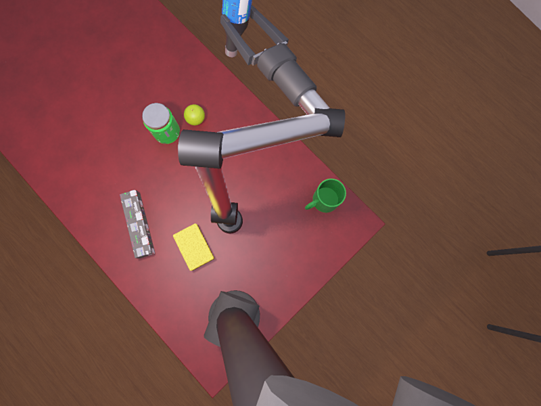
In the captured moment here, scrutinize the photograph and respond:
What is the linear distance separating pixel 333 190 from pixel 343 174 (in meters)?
0.995

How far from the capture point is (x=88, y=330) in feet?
6.110

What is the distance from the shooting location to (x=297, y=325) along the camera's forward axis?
74.09 inches

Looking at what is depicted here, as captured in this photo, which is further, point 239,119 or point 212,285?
point 239,119

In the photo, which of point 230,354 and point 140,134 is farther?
point 140,134

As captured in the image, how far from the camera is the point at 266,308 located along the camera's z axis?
1013mm

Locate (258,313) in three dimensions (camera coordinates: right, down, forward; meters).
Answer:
(-0.032, 0.296, 0.978)

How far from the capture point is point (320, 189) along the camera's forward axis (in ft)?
3.528

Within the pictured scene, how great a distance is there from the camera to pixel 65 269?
6.290 ft

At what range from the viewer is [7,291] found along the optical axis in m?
1.892

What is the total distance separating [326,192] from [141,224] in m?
0.534

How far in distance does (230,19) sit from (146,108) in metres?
0.354

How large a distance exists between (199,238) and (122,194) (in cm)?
25.2

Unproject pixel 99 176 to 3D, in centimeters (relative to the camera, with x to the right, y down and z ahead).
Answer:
(-50.4, -7.7, 107.6)

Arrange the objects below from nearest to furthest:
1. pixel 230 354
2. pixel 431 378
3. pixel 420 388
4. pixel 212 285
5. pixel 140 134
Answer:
pixel 420 388
pixel 230 354
pixel 212 285
pixel 140 134
pixel 431 378

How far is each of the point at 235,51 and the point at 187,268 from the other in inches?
23.21

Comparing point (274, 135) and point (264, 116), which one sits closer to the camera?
point (274, 135)

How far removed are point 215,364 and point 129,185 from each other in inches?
22.09

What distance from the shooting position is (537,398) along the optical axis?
183.3cm

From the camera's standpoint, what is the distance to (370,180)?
203.3cm

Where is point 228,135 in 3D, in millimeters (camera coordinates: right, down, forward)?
(-66, -105, 571)

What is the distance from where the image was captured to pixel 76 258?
192.8cm

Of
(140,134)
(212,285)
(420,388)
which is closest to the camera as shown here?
(420,388)
